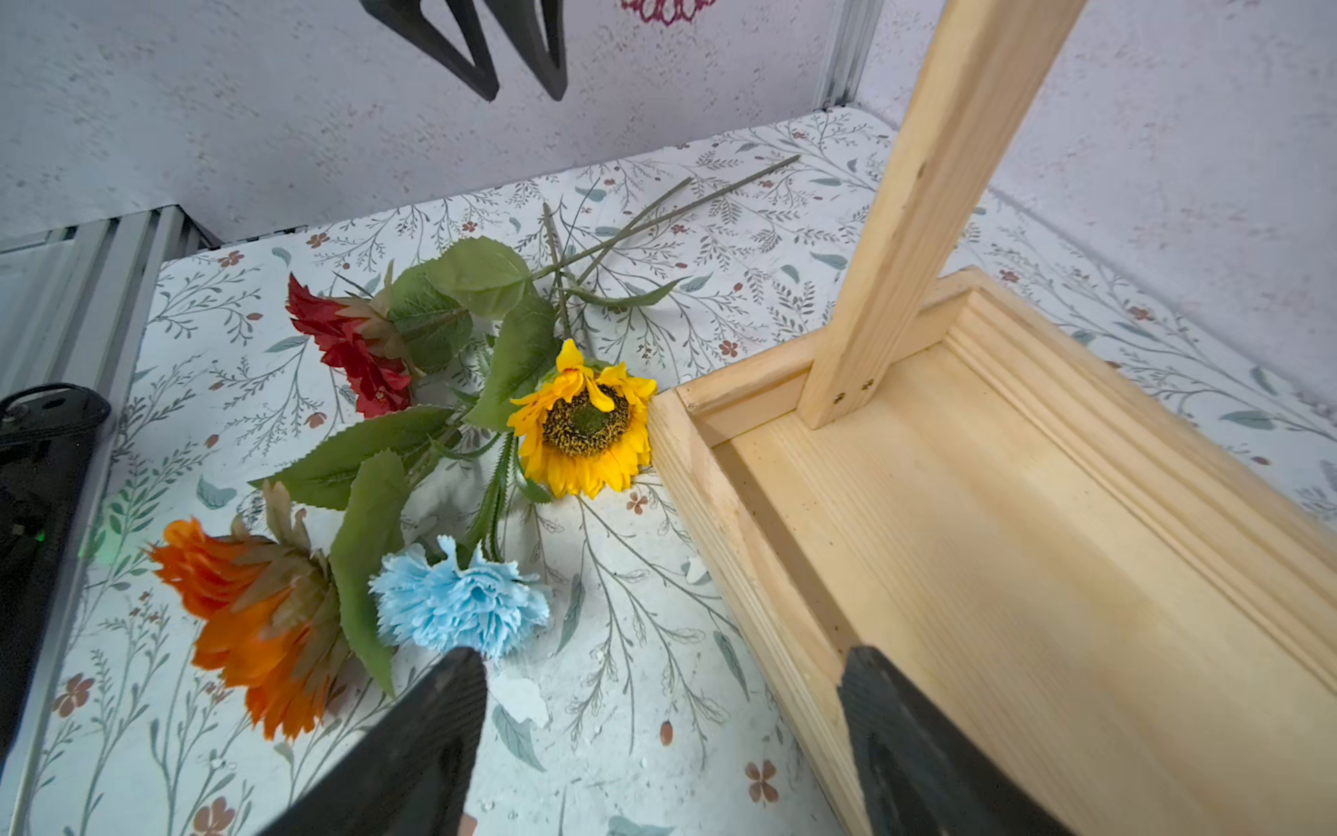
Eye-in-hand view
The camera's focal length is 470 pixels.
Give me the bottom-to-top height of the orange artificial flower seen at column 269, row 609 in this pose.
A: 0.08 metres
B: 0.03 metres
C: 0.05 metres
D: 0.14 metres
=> A: 0.08 metres
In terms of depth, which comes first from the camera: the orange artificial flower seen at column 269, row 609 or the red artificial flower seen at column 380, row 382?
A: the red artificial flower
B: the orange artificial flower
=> B: the orange artificial flower
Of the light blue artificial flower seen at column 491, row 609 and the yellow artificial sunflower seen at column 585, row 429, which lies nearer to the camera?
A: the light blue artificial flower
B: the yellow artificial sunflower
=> A: the light blue artificial flower
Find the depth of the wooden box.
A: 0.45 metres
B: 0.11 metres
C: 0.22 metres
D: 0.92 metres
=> C: 0.22 metres
